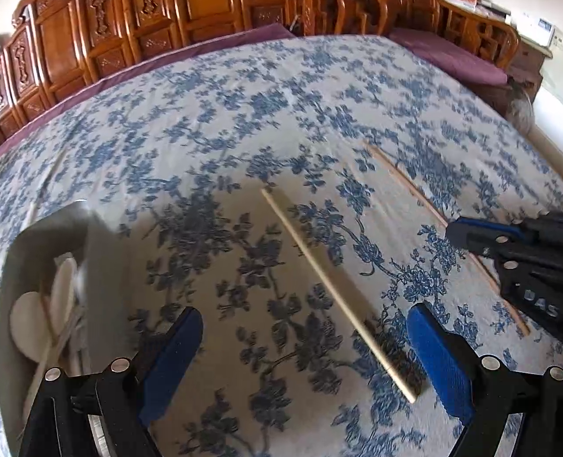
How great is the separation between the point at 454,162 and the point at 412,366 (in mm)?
210

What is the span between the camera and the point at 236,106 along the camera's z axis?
314mm

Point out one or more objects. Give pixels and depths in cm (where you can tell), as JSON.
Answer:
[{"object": "blue floral cloth", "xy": [261, 118], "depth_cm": 29.2}, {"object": "pale chopstick", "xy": [336, 293], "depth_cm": 17.0}, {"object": "white utensil holder", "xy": [46, 282]}]

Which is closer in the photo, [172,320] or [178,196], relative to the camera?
[172,320]

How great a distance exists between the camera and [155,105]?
347 millimetres

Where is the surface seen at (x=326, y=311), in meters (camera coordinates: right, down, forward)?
(0.028, 0.053, 0.165)

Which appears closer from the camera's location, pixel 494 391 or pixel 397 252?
pixel 494 391

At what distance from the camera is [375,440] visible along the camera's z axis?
0.115 m

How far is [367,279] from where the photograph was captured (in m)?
0.175

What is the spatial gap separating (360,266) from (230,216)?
0.107 metres

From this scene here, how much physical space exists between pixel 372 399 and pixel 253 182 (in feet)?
0.626

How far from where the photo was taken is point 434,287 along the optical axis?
0.166 meters

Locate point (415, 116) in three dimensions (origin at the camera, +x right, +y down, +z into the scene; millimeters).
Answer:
(163, -142, 288)

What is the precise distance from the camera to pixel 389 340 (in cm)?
14.9

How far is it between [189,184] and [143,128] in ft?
0.503

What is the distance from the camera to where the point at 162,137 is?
29.0 cm

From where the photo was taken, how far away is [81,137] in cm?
33.2

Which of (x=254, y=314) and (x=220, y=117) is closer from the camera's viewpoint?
(x=254, y=314)
